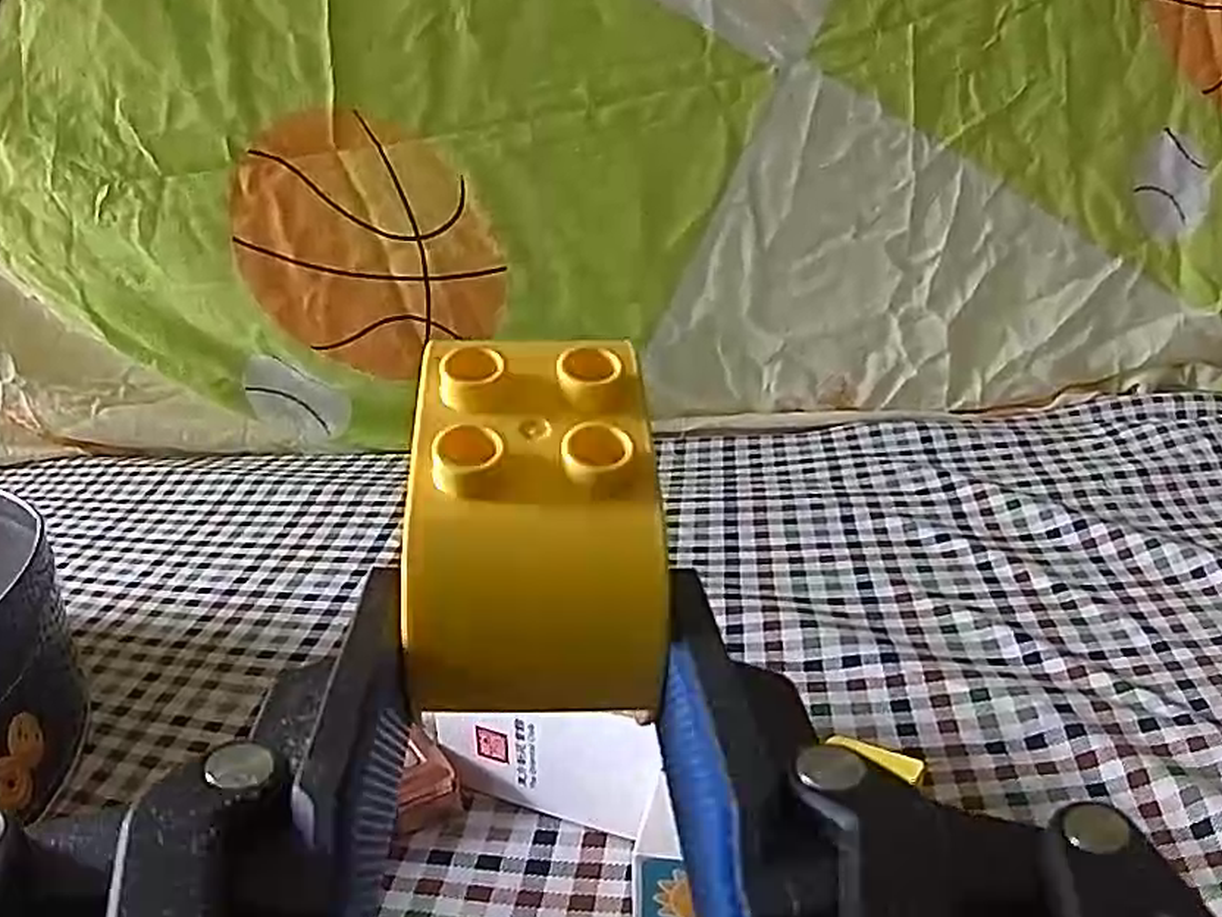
More than 2 cm wide: is that true of the small yellow block at pixel <535, 572>?
Yes
Give the depth of the small yellow block at pixel <535, 572> relative to the camera. Reply in plain English.
Estimated at 10.4 cm.
